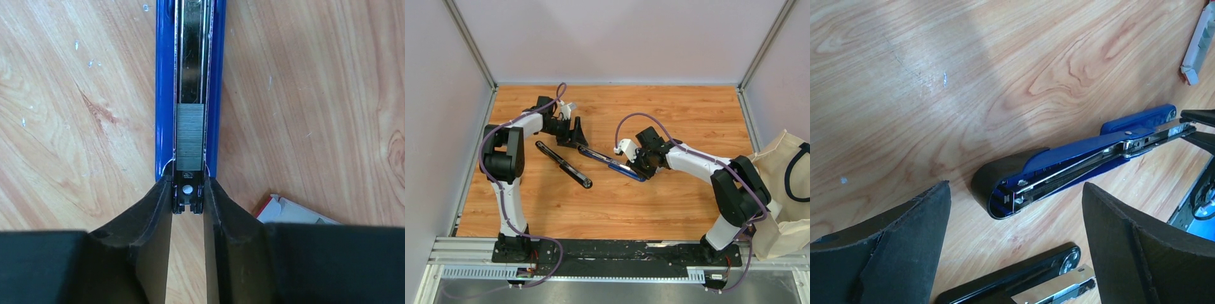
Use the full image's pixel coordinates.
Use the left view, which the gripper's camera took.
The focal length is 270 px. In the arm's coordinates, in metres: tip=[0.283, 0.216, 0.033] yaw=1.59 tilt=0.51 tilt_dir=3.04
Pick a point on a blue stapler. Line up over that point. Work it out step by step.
Blue stapler: at (190, 64)
Spot straight below the gripper: (175, 183)
Offset right in the picture ≈ 0.007 m
Offset up in the picture ≈ 0.063 m
Picture right, in the arm's axes = (cos(yaw), sin(yaw)) = (cos(1.59), sin(1.59)) = (-0.019, 1.000)
Picture up, in the arm's axes = (-sin(yaw), cos(yaw)) = (-1.000, -0.019)
Move = offset right × picture right + offset up × picture up = 0.007 × (-0.019, 1.000) + 0.063 × (-1.000, -0.019) = (-0.063, 0.006) m
New position = tip + move = (0.283, 0.216) + (-0.063, 0.006) = (0.220, 0.222) m
Length of the move = √((-0.063)² + 0.006²) = 0.063 m
Lined up to begin with (within 0.02 m)? 0.063 ≥ 0.02, so no
